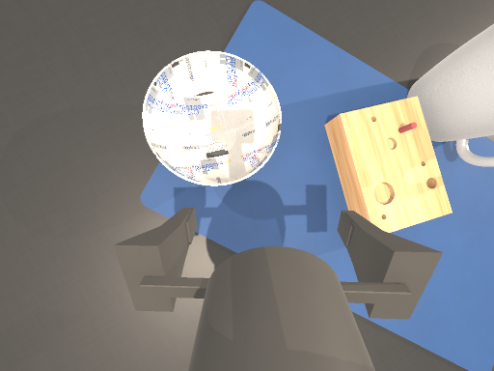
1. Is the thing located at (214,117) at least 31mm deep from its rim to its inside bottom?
yep
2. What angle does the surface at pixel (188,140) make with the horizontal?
about 37°
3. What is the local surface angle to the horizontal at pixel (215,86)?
about 48°
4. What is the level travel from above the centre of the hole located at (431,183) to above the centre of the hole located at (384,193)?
about 54mm
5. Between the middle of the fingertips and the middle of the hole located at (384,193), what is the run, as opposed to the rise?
about 129mm
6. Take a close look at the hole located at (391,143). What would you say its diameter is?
about 12mm
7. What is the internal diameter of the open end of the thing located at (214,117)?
about 113mm
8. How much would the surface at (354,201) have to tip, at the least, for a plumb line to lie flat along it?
about 0°
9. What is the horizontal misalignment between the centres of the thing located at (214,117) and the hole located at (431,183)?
about 226mm
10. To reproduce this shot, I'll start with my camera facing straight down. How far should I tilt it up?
about 8°
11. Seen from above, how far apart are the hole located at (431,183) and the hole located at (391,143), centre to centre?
about 58mm
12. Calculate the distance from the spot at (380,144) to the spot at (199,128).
about 185mm
